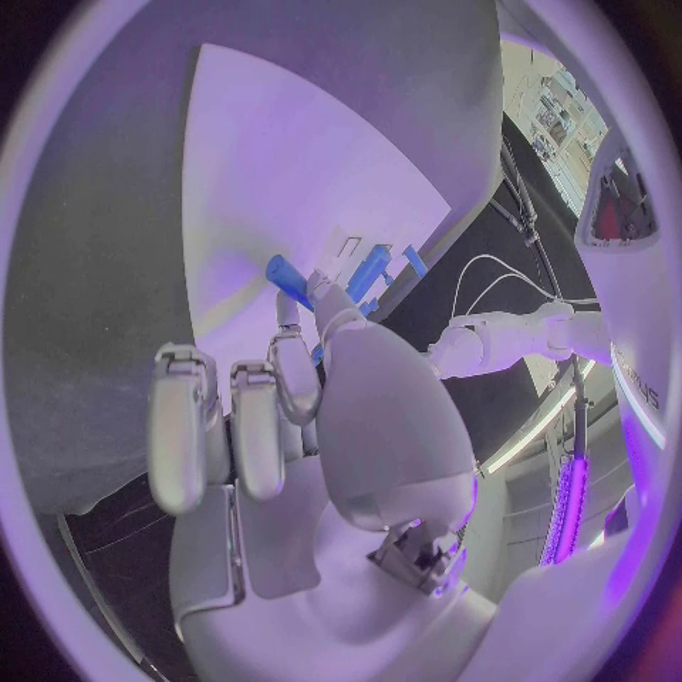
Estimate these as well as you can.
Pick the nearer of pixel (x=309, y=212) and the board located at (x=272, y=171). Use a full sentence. Measured from the camera, the closer of pixel (x=309, y=212) and the board located at (x=272, y=171) is the board located at (x=272, y=171).
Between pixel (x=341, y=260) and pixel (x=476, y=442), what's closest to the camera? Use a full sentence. Of pixel (x=341, y=260) and pixel (x=476, y=442), the shallower in depth is pixel (x=341, y=260).
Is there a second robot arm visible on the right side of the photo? Yes, a white robot arm reaches in from the right.
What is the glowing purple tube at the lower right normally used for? Giving off light.
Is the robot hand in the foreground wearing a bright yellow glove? No, the hand has bare pale grey and silver parts.
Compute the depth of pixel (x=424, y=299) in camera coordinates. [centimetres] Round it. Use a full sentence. In this image, the depth of pixel (x=424, y=299) is roughly 78 cm.
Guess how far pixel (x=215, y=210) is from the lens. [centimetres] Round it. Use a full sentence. Relative to the camera, pixel (x=215, y=210) sits at a depth of 7 cm.
